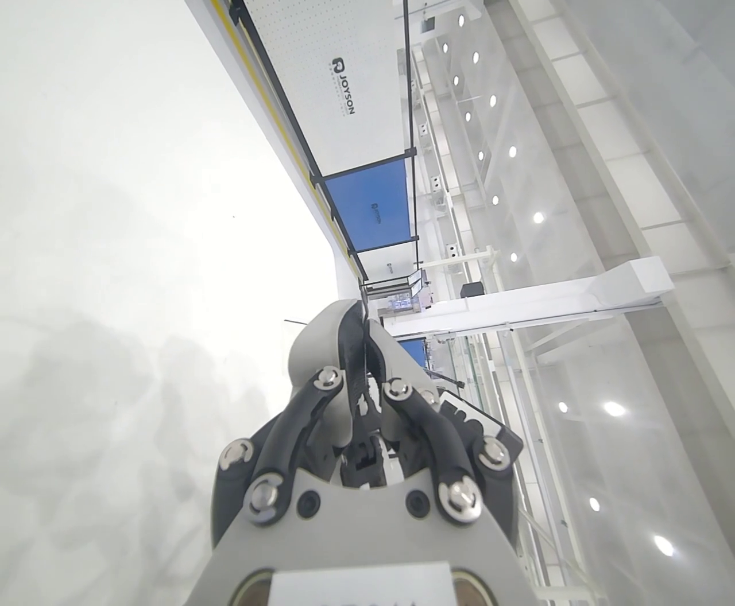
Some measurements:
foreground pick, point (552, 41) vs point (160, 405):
Point (160, 405).
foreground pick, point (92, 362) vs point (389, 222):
Point (92, 362).
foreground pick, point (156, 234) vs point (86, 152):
Point (86, 152).
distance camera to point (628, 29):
237.8 cm.
